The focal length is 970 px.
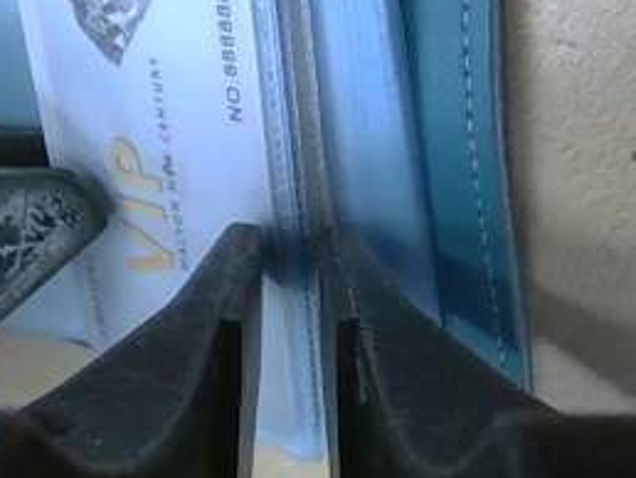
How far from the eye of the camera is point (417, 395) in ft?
0.276

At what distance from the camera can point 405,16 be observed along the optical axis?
134 mm

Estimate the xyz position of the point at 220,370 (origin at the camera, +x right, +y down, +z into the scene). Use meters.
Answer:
(-0.009, 0.013, 0.095)

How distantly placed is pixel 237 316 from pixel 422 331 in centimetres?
2.0

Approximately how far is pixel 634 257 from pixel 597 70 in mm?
26

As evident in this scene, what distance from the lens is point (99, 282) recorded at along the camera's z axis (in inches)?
7.31

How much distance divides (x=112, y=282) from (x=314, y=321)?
45 millimetres

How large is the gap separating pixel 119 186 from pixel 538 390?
7.8cm

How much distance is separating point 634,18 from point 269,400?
9.1 centimetres

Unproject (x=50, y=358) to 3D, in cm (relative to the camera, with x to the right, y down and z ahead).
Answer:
(-6.6, 2.9, 24.0)

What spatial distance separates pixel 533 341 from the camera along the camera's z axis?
0.486 feet

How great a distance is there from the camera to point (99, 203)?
0.175 m

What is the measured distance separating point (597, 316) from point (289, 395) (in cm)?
5.6

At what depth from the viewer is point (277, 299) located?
16.0 cm

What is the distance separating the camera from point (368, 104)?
139 millimetres

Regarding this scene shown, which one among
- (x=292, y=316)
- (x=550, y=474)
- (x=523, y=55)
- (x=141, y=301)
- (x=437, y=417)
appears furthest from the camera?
(x=141, y=301)

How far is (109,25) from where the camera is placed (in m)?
0.155

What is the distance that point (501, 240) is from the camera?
13.9 cm

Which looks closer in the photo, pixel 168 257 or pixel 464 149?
pixel 464 149

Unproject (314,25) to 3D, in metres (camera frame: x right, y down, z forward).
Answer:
(-0.001, -0.031, 0.139)

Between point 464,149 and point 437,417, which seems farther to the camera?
point 464,149

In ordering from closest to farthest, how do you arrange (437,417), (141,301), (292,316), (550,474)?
(550,474)
(437,417)
(292,316)
(141,301)

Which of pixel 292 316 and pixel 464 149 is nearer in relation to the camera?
pixel 464 149
